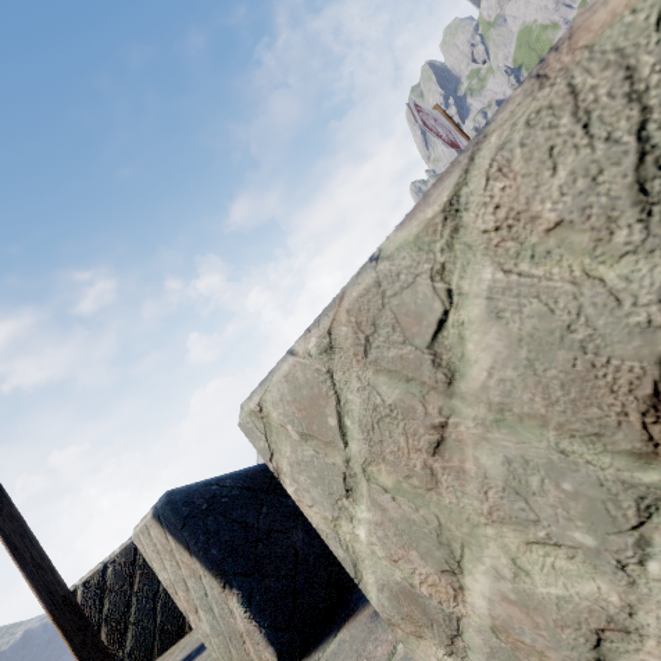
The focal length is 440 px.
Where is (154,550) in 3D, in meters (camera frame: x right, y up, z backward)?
(-1.06, -1.33, -2.84)

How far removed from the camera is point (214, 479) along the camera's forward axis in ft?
7.69

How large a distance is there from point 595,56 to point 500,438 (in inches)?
20.0

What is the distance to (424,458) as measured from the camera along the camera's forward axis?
0.82m

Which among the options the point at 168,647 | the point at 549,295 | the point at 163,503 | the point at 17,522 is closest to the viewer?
the point at 549,295

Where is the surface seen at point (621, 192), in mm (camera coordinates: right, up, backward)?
(296, 141, -433)

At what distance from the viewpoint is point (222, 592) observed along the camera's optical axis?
2.19 metres

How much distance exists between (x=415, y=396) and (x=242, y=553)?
6.02 feet

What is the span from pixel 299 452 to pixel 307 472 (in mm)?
62

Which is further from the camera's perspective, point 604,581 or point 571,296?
point 604,581

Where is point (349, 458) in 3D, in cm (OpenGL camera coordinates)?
(4, -27, -98)

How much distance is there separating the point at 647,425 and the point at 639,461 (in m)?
0.06

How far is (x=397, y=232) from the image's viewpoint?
670mm

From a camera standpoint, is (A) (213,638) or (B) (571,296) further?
(A) (213,638)

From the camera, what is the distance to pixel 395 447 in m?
0.86

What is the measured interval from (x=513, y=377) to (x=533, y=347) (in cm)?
6

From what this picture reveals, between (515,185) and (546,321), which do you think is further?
(546,321)

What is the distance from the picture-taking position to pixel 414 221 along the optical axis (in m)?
0.63

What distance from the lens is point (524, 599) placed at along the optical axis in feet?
2.65

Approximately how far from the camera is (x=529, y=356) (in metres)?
0.58

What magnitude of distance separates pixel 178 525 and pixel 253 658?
82cm

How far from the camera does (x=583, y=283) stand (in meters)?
0.50

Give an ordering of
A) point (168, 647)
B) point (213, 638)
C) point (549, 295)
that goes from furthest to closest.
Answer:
point (168, 647), point (213, 638), point (549, 295)
